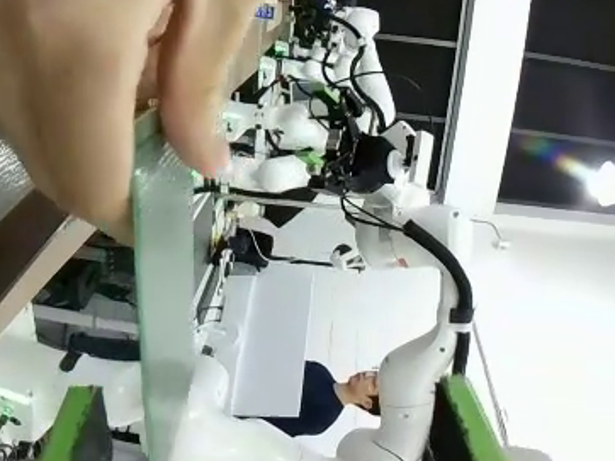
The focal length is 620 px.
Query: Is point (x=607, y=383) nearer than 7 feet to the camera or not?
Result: No
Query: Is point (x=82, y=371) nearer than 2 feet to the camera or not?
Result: No
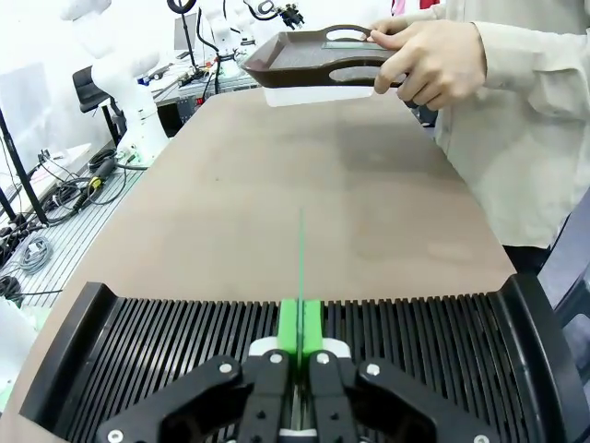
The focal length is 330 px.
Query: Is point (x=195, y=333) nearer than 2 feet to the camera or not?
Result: Yes
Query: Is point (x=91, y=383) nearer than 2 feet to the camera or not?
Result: Yes
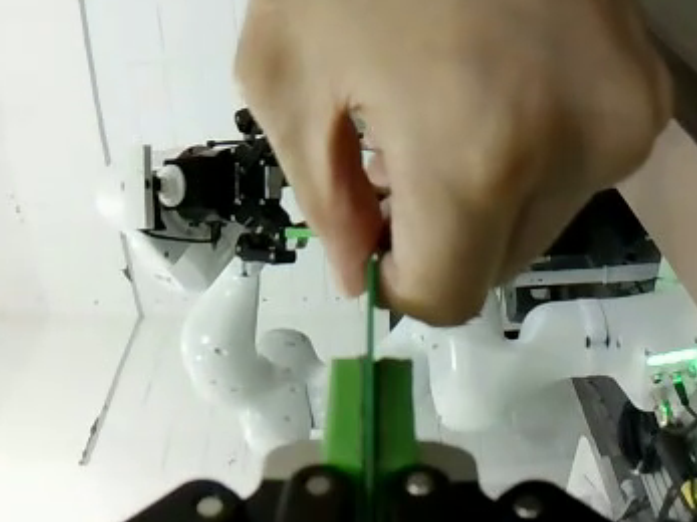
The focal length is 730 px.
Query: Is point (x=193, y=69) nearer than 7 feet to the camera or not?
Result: No
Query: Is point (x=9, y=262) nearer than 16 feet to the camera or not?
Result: Yes
